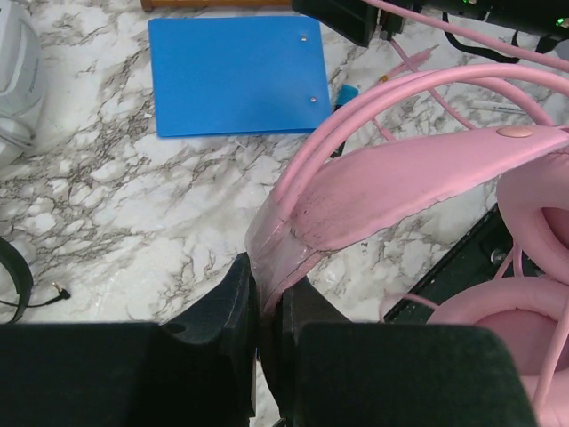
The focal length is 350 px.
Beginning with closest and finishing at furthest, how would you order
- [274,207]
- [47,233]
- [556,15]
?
[274,207]
[556,15]
[47,233]

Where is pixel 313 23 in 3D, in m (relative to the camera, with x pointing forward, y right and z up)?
(0.480, 0.036, 0.270)

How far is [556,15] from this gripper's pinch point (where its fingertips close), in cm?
23.2

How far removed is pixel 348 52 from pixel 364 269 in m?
0.32

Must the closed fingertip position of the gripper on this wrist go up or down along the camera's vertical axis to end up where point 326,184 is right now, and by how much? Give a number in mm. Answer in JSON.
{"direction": "up", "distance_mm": 30}

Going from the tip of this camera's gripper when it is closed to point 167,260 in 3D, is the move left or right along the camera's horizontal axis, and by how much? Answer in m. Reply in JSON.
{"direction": "left", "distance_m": 0.138}

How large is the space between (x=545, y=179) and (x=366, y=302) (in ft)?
1.14

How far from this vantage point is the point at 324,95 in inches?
18.65

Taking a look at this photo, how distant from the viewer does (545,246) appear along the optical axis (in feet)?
0.61

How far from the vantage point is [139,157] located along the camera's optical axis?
42.6 centimetres

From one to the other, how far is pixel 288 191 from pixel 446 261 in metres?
0.46

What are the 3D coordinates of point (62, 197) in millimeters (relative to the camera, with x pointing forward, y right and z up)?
(400, -261, 24)

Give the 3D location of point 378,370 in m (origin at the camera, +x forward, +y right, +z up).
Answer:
(0.031, 0.008, -0.014)

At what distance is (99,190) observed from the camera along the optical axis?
41.0 centimetres

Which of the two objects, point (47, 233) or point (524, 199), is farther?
point (47, 233)

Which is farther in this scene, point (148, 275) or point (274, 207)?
point (148, 275)

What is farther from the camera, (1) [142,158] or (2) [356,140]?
(2) [356,140]

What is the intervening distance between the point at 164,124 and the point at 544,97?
0.63 metres

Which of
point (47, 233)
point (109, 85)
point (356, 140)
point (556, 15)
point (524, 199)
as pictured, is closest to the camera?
point (524, 199)

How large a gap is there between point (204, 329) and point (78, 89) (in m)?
0.46

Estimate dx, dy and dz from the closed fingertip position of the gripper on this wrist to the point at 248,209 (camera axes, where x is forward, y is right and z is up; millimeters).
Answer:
(302, -44, 30)

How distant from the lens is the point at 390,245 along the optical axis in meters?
0.49

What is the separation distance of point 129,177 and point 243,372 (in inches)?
15.78

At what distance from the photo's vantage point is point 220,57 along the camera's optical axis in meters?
0.46

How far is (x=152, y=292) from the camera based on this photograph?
0.41 m

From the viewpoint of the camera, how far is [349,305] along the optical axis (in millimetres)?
470

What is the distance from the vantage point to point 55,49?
1.368 ft
